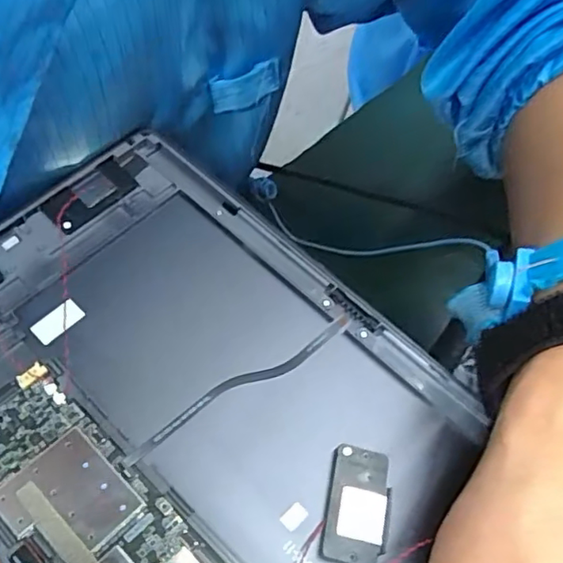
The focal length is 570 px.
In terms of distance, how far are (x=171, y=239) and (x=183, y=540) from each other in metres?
0.125

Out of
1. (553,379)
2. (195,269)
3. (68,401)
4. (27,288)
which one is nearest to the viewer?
(553,379)

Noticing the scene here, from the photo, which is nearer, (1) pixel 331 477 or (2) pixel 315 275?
(1) pixel 331 477

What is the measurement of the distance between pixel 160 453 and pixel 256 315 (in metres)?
0.070

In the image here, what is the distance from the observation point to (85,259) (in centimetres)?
23.2

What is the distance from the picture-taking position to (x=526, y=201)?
0.240 metres

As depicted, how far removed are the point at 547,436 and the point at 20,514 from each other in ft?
0.524

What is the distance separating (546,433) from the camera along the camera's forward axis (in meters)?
0.164

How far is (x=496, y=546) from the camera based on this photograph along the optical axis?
15.1cm

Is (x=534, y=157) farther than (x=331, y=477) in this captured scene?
Yes

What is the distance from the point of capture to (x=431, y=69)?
28.6 cm

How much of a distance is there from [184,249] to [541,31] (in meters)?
0.157

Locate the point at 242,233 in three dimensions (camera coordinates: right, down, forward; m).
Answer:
(-0.018, -0.019, 0.249)

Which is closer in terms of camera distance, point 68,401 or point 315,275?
point 68,401

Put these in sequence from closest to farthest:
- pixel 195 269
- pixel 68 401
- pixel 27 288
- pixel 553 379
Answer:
pixel 553 379 → pixel 68 401 → pixel 27 288 → pixel 195 269

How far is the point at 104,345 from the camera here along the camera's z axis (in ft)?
0.709

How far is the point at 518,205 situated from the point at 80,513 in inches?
7.92

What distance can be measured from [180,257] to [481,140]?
0.487 feet

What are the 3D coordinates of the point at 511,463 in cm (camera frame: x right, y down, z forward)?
(6.2, 5.1, 16.3)

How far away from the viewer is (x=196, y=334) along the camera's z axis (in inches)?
9.05

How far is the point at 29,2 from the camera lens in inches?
6.67

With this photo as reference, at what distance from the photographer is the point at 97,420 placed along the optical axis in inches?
7.64

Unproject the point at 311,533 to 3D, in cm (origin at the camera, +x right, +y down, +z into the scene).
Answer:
(1.0, 8.5, 18.8)
